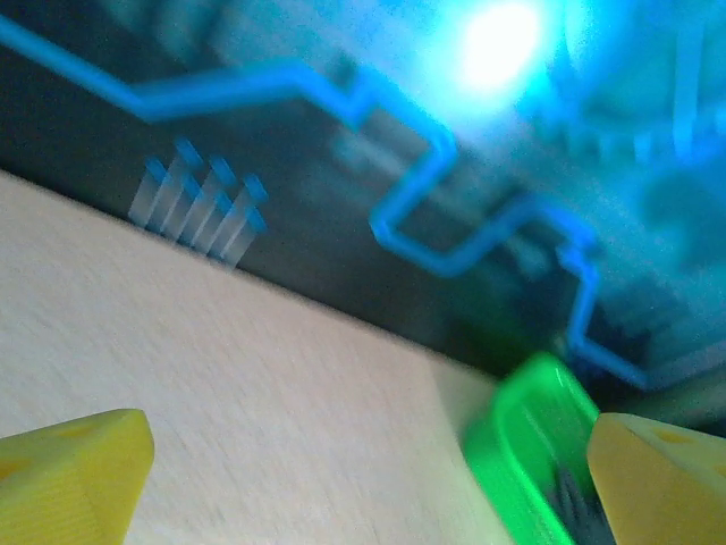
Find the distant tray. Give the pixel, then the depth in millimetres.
x=528, y=436, 698 mm
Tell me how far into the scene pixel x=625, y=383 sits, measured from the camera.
Close to 754 mm.
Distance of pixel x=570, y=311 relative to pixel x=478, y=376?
I'd say 190 mm.
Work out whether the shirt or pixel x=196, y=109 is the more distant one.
I can't see the shirt here.
